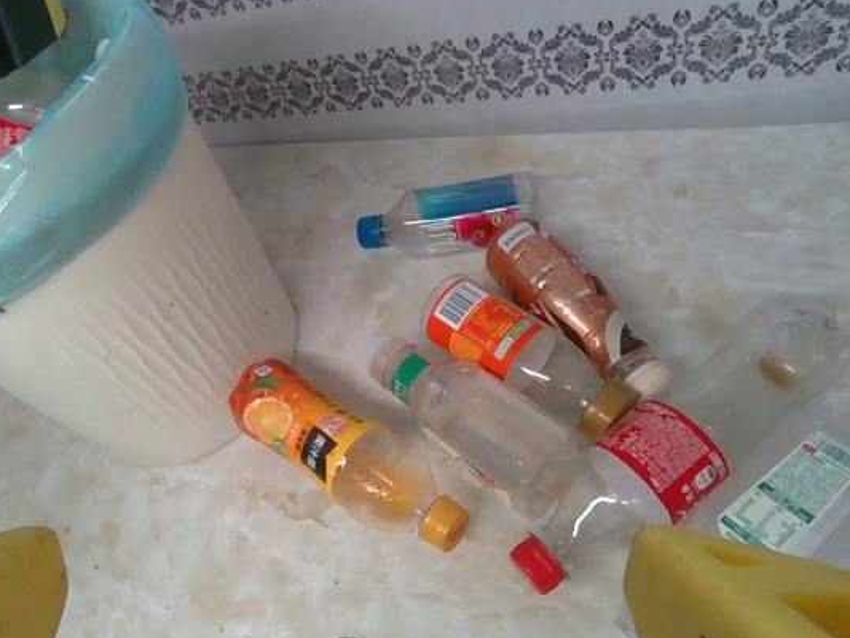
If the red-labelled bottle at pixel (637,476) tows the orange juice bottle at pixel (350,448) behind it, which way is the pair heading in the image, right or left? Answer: Right.
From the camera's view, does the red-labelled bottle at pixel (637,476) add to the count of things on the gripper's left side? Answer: No.
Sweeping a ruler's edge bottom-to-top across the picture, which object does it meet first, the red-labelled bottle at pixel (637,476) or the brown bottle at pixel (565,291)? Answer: The red-labelled bottle.
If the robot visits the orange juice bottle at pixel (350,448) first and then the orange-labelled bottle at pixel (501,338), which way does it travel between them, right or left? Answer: Right.
